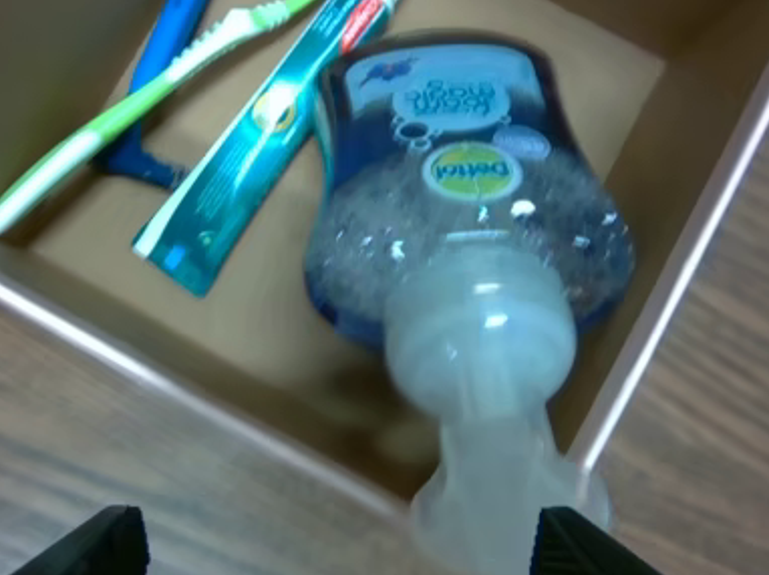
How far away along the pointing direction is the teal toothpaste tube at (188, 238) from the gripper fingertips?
14.9 centimetres
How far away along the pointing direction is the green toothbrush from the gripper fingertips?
18.4 centimetres
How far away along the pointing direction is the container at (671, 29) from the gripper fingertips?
18.0 centimetres
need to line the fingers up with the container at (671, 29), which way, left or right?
right
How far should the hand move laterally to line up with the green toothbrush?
left 3.1 centimetres
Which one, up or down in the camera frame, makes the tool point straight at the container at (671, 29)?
up
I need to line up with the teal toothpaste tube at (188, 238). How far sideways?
left 5.1 centimetres
